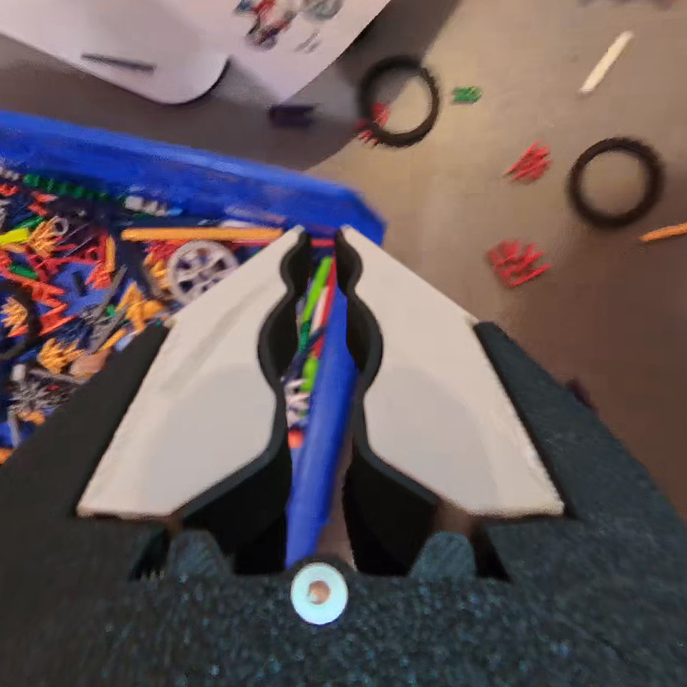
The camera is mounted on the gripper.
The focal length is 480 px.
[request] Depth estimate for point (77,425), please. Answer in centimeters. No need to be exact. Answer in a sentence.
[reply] Relative to the camera, point (77,425) sits at a depth of 8 centimeters.
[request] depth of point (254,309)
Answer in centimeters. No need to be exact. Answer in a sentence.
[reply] The camera sees point (254,309) at a depth of 10 centimeters.
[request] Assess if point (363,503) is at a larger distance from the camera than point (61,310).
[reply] no
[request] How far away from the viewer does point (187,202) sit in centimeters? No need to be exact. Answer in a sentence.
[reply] The estimated depth of point (187,202) from the camera is 23 centimeters.
